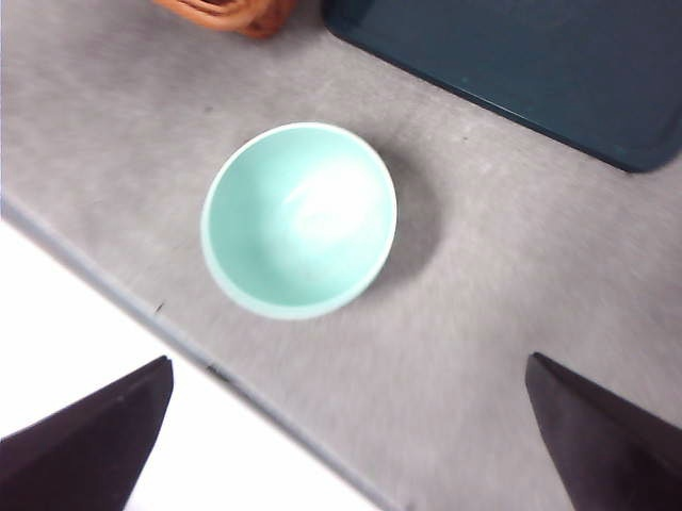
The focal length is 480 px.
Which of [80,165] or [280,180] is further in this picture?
[80,165]

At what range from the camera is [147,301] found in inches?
13.97

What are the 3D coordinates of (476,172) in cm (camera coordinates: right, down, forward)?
(8.5, -5.4, 32.1)

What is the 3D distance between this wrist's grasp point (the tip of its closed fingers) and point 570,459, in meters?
0.052

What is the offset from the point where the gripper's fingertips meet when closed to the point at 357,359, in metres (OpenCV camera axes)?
(0.004, 0.039, 0.191)

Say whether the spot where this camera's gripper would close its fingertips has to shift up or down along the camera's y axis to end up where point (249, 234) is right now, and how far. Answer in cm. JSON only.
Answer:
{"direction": "up", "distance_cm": 4.3}

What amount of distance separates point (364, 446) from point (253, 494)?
0.080 m

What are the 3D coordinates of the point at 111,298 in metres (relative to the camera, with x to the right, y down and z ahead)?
(-0.180, 0.034, 0.366)

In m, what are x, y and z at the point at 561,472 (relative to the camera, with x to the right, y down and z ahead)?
(0.047, 0.048, 0.107)

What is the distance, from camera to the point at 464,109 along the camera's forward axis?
0.331 metres

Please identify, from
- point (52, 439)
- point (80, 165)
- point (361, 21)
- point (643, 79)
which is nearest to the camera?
point (52, 439)

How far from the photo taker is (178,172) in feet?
1.219

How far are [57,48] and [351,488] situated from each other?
17.06 inches

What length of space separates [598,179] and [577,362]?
0.376 ft

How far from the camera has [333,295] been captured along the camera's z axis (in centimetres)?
30.5

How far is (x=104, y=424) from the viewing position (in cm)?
9.4

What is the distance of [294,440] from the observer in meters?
0.314

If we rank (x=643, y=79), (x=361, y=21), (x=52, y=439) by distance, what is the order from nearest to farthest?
(x=52, y=439), (x=643, y=79), (x=361, y=21)

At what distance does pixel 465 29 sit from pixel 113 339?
0.338 metres

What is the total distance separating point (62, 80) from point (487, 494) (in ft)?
1.498

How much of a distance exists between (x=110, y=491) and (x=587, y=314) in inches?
10.65

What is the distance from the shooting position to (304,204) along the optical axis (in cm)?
33.3

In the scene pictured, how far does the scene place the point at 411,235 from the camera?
12.71 inches

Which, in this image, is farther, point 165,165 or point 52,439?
point 165,165

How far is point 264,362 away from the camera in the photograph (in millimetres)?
327

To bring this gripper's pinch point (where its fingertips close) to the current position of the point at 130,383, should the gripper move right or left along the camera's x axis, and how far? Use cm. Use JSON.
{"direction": "left", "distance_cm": 4.9}

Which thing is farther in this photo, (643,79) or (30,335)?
(30,335)
